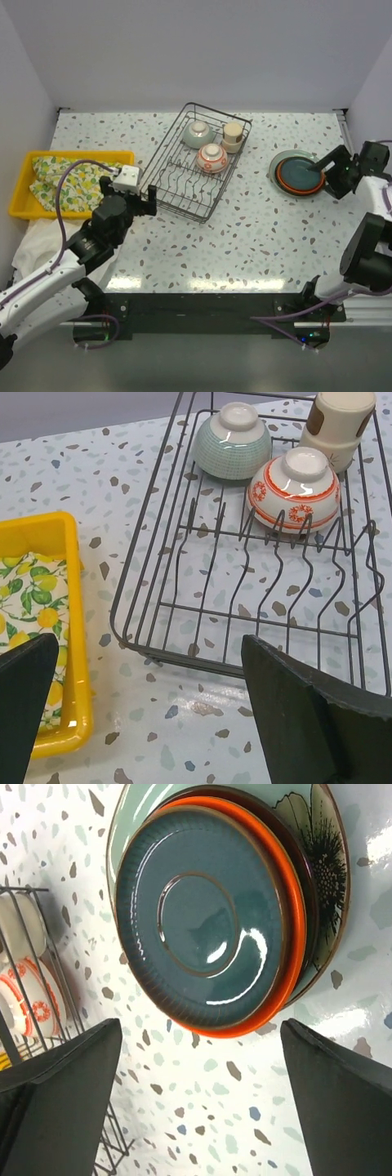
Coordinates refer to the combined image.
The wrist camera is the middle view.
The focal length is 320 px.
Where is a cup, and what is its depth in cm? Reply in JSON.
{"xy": [339, 421], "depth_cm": 36.5}
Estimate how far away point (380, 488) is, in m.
0.45
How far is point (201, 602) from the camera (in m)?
0.37
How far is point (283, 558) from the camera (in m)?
0.39
